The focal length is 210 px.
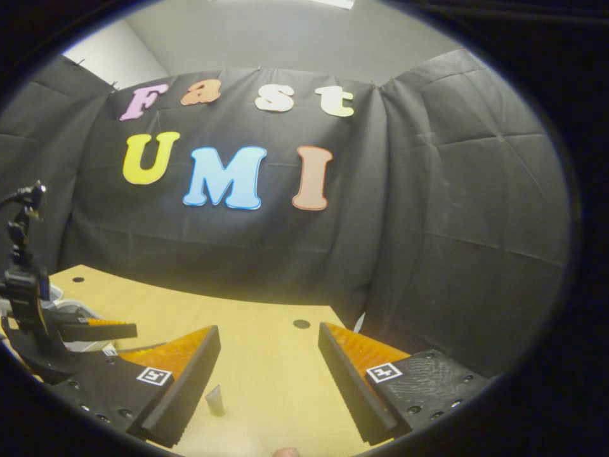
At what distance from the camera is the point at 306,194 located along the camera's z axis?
79.2 cm

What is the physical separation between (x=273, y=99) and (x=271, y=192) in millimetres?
538

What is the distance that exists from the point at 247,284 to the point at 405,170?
83.5 cm

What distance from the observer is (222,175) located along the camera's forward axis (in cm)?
73.7

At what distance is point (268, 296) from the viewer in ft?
2.539

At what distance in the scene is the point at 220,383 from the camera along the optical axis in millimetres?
263

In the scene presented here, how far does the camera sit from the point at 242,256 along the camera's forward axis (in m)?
0.754

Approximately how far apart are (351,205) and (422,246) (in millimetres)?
340

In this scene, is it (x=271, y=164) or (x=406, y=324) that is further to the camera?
(x=271, y=164)

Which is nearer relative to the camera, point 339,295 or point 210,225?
point 210,225

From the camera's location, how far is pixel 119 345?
0.239m

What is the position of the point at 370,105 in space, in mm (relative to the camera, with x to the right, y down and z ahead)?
(384, -731, 844)

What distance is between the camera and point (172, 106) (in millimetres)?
682

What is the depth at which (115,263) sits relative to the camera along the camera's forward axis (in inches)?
24.76

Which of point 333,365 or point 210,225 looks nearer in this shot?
point 333,365

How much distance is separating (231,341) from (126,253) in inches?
27.55

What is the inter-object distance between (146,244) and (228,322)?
550 mm

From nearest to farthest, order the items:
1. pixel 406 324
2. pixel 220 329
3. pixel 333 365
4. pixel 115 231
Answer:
pixel 333 365 < pixel 220 329 < pixel 406 324 < pixel 115 231

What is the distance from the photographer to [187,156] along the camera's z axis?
70.9cm

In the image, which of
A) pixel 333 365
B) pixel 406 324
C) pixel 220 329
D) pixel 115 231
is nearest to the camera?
pixel 333 365

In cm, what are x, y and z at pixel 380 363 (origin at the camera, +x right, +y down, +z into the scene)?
(4.7, 8.3, 8.3)

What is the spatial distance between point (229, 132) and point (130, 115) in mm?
694

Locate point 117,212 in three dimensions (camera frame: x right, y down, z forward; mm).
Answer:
(-869, -95, 637)
